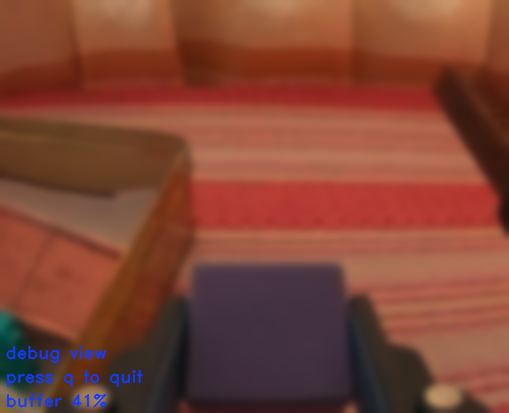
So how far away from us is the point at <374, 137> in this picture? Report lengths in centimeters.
36.1 cm

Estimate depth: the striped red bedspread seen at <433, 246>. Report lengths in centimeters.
25.3 cm

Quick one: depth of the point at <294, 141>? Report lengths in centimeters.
35.1 cm

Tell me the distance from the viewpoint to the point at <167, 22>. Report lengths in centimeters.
38.6 cm

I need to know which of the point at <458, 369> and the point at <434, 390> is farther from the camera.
The point at <458, 369>

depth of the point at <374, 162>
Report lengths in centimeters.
32.8 cm

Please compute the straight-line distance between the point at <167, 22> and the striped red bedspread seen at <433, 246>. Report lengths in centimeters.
28.9 cm

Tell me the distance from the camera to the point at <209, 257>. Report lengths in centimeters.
24.2 cm

